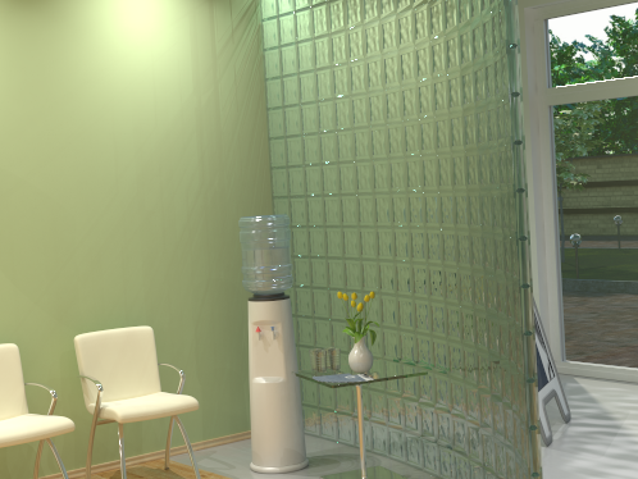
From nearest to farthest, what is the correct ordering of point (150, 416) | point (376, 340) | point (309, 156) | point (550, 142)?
point (150, 416) → point (376, 340) → point (309, 156) → point (550, 142)

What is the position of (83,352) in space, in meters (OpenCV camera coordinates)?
(-1.37, 0.66, 6.69)

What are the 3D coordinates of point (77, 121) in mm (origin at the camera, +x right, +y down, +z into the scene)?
(-1453, -715, 6903)

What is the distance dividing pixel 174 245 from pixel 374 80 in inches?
67.4

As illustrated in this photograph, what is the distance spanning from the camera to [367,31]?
6691 mm

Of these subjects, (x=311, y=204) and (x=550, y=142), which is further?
(x=550, y=142)

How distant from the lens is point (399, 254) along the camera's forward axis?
6557 millimetres

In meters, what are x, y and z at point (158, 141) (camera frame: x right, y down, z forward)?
(-1.02, -0.62, 7.23)

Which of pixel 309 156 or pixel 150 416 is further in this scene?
pixel 309 156

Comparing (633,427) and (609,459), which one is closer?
(609,459)

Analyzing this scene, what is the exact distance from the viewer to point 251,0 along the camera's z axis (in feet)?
25.1

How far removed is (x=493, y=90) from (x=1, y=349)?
3186mm

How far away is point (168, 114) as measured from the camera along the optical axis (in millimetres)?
7277

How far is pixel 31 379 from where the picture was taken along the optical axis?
6732mm

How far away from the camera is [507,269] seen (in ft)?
16.6

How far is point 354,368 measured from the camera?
6.32m

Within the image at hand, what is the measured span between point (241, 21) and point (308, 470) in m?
3.00

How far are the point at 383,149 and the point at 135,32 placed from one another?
178 centimetres

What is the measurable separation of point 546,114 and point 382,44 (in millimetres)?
3045

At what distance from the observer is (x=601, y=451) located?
21.9 feet

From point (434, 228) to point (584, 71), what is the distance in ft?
11.0

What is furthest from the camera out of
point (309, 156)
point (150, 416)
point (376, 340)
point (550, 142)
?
point (550, 142)

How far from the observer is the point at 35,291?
22.1ft
